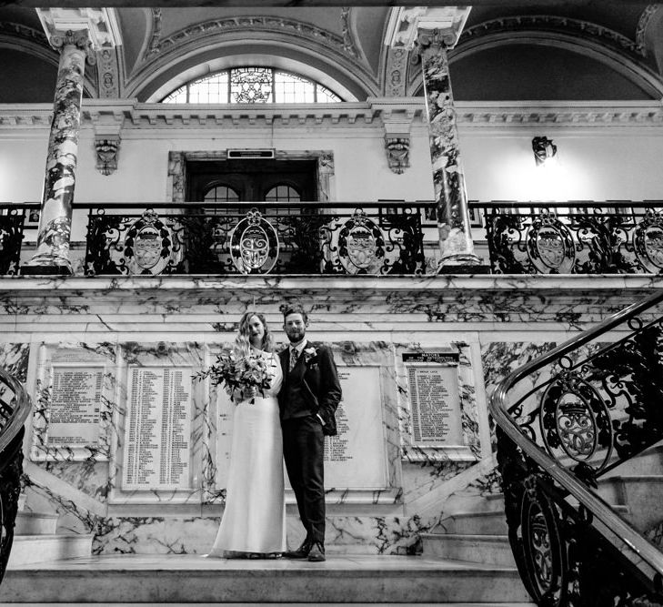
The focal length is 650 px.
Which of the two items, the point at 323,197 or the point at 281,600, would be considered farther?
the point at 323,197

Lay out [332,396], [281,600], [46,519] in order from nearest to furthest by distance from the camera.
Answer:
[281,600] → [332,396] → [46,519]

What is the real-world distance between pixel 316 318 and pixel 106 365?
99.6 inches

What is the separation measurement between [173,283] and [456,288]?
3.44 m

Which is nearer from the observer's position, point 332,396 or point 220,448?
point 332,396

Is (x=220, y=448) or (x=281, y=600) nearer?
(x=281, y=600)

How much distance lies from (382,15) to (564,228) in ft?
23.1

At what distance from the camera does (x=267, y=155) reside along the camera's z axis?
42.4ft

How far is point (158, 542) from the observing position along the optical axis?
6.93 m

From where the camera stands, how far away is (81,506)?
706 cm

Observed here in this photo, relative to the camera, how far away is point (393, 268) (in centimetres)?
866

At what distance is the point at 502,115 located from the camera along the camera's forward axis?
13.5 metres

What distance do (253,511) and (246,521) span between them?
0.11 meters

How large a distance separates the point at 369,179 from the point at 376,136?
98 cm

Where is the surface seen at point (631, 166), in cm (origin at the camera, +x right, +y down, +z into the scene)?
(623, -283, 1358)

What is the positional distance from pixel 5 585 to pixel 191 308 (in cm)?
414

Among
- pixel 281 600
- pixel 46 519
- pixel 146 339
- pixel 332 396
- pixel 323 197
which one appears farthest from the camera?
pixel 323 197

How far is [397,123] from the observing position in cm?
1305

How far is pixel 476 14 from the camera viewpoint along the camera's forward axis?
1389 cm

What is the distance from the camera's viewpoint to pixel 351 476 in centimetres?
733

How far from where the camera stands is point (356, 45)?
13.9 meters

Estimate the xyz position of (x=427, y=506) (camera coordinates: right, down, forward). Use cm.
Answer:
(107, 225, 725)

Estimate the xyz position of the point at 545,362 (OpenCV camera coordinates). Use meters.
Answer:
(1.59, 0.44, 4.87)
